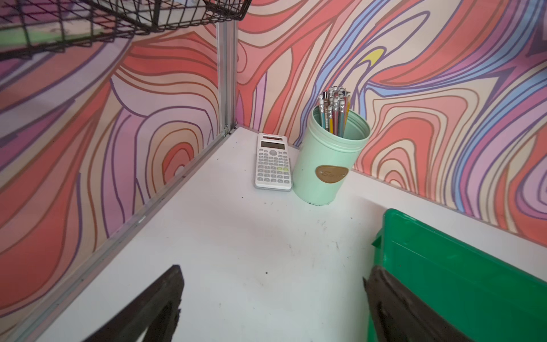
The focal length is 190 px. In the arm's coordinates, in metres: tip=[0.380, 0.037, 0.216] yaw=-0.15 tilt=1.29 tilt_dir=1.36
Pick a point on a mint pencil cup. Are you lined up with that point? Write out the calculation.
Mint pencil cup: pixel (313, 189)
Spot straight below the gripper: (241, 341)
Offset right in the picture ~ 0.110 m
Offset up in the picture ~ 0.205 m
Picture right, in the arm's axes = (cos(yaw), sin(yaw)) = (cos(-0.15), sin(-0.15)) = (0.989, -0.149)
Picture up, in the arm's axes = (-sin(yaw), cos(yaw)) = (0.149, 0.989)
Move = offset right * picture right + offset up * picture up = 0.110 * (0.989, -0.149) + 0.205 * (0.149, 0.989) = (0.139, 0.186) m
Target = tip + move = (0.380, 0.037) + (0.139, 0.186) = (0.519, 0.223) m
Distance to move = sqrt(0.139**2 + 0.186**2) = 0.232 m
Lined up (within 0.02 m)? 0.232 >= 0.02, so no
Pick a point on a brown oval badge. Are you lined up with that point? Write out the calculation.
Brown oval badge: pixel (331, 175)
Spot straight below the gripper: (241, 341)
Offset right in the picture ~ 0.126 m
Offset up in the picture ~ 0.199 m
Picture right, in the arm's axes = (cos(yaw), sin(yaw)) = (cos(-0.15), sin(-0.15)) = (0.989, -0.149)
Picture up, in the arm's axes = (-sin(yaw), cos(yaw)) = (0.149, 0.989)
Move = offset right * picture right + offset up * picture up = 0.126 * (0.989, -0.149) + 0.199 * (0.149, 0.989) = (0.154, 0.178) m
Target = tip + move = (0.380, 0.037) + (0.154, 0.178) = (0.534, 0.215) m
Distance to move = sqrt(0.154**2 + 0.178**2) = 0.235 m
Lined up (within 0.02 m)? 0.235 >= 0.02, so no
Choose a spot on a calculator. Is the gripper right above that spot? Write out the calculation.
Calculator: pixel (273, 161)
Spot straight below the gripper: (241, 341)
Offset right in the picture ~ 0.037 m
Offset up in the picture ~ 0.291 m
Picture right, in the arm's axes = (cos(yaw), sin(yaw)) = (cos(-0.15), sin(-0.15)) = (0.989, -0.149)
Picture up, in the arm's axes = (-sin(yaw), cos(yaw)) = (0.149, 0.989)
Move = offset right * picture right + offset up * picture up = 0.037 * (0.989, -0.149) + 0.291 * (0.149, 0.989) = (0.080, 0.282) m
Target = tip + move = (0.380, 0.037) + (0.080, 0.282) = (0.460, 0.319) m
Distance to move = sqrt(0.080**2 + 0.282**2) = 0.293 m
Lined up (within 0.02 m)? 0.293 >= 0.02, so no
